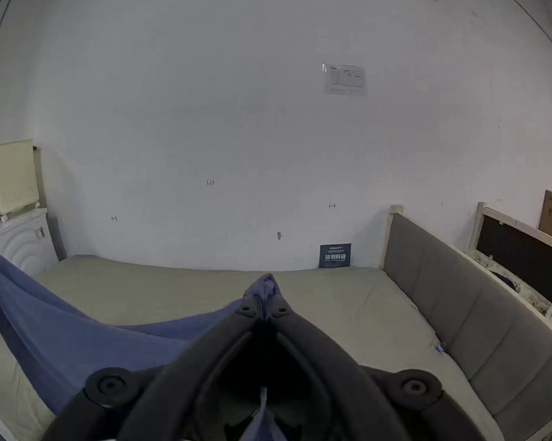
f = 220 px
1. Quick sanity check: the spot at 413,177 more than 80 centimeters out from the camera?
Yes.
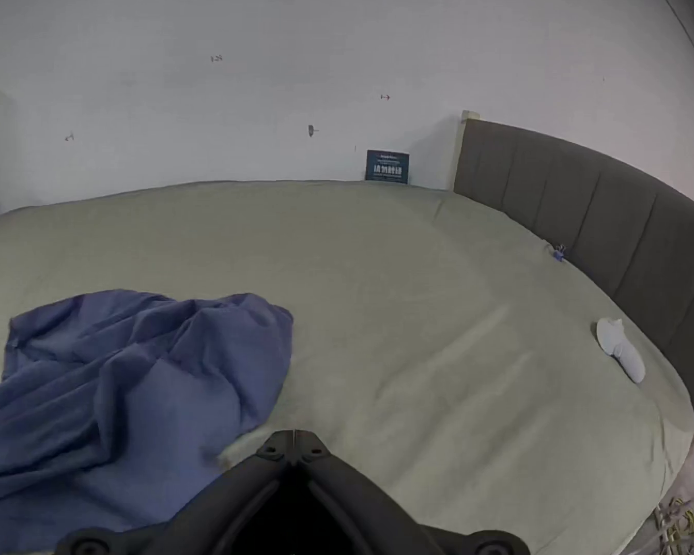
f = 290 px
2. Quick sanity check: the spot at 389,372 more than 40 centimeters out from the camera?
No.
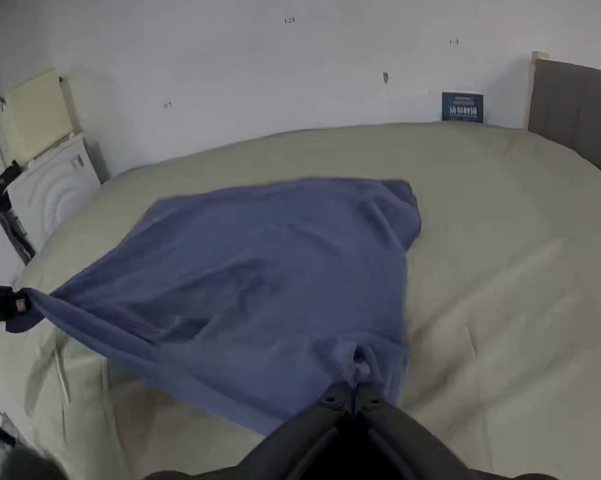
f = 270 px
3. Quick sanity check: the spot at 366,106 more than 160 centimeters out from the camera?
No.
